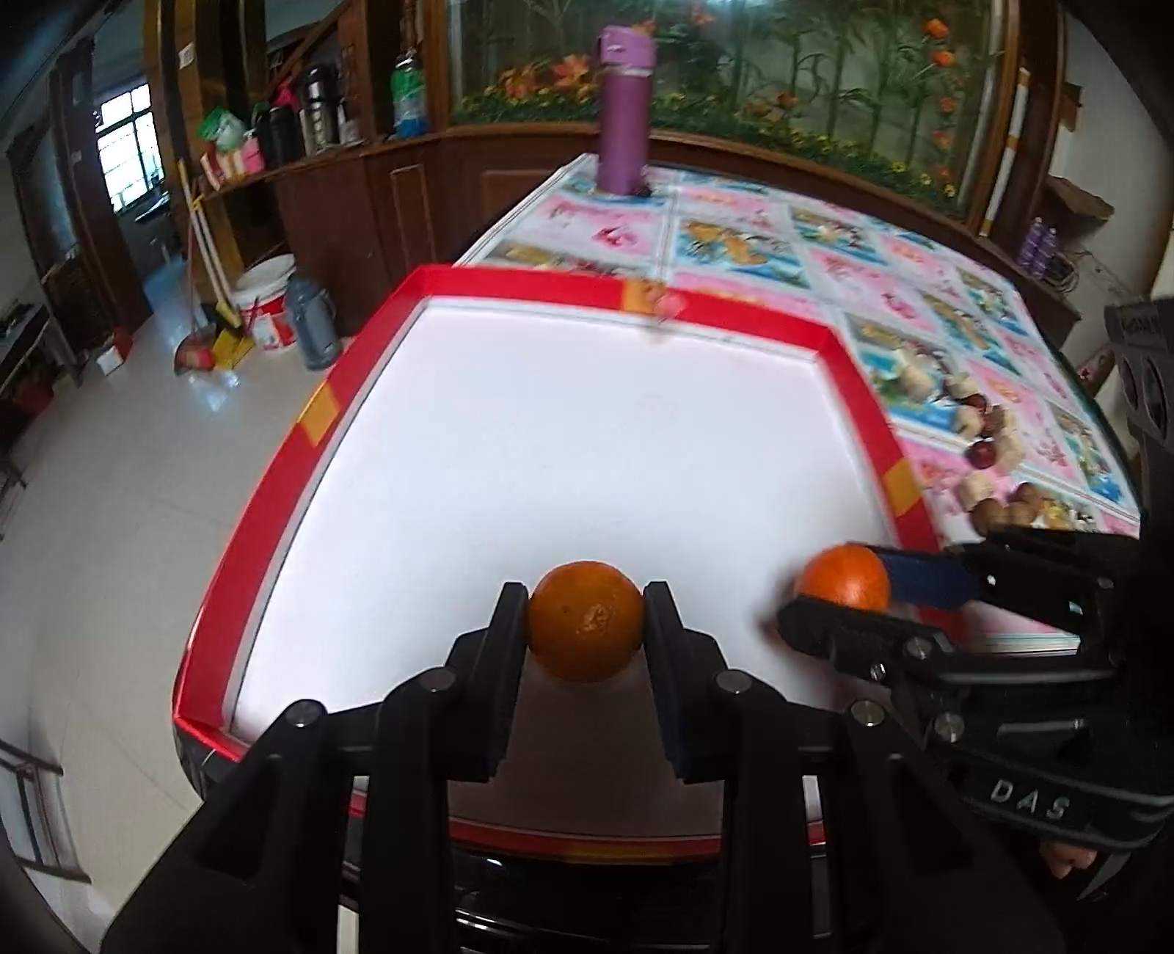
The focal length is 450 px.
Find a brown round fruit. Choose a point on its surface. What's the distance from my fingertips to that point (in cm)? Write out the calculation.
Where the fingertips would meet: at (580, 601), depth ~ 13.1 cm
Brown round fruit: at (585, 607), depth ~ 10.6 cm
Ahead = object depth - fingertip depth = 10.6 - 13.1 = -2.5 cm
Right of the fingertips ~ 0.1 cm
Down from the fingertips ~ -0.5 cm
Distance = sqrt(ahead**2 + right**2 + down**2) = sqrt((-2.5)**2 + 0.1**2 + (-0.5)**2) = 2.6 cm
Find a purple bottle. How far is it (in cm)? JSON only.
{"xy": [617, 127], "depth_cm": 39.5}
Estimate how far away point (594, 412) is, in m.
0.205
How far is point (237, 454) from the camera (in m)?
1.152
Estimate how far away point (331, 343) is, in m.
1.373
